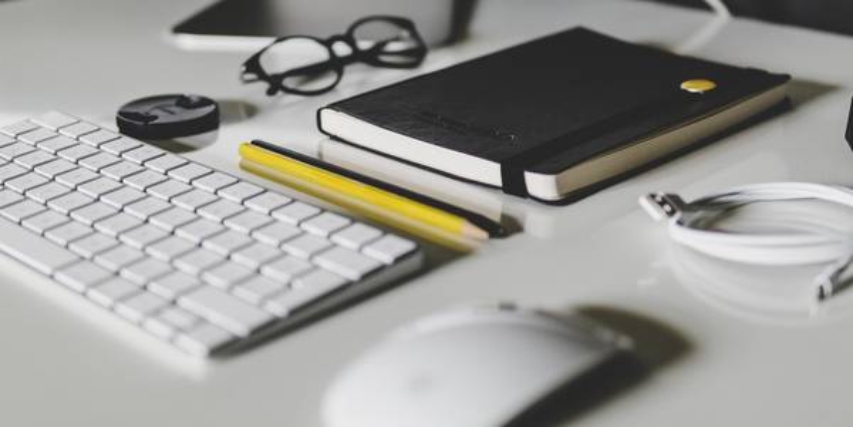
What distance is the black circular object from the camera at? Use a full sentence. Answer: As far as I can tell, the black circular object is 898 mm from the camera.
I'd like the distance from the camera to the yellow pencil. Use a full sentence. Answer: The distance between the lens and the yellow pencil is 793 mm.
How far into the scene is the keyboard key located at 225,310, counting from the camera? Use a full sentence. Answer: The camera sees the keyboard key located at 225,310 at a depth of 679 mm.
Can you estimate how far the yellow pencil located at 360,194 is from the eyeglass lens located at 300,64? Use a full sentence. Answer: The actual distance between the eyeglass lens located at 300,64 and the yellow pencil located at 360,194 is close to 247 mm.
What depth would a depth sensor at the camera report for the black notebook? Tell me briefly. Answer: The black notebook is at a depth of 844 mm.
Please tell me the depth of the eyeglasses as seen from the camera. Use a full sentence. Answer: Looking through the camera, the eyeglasses are about 992 mm away.
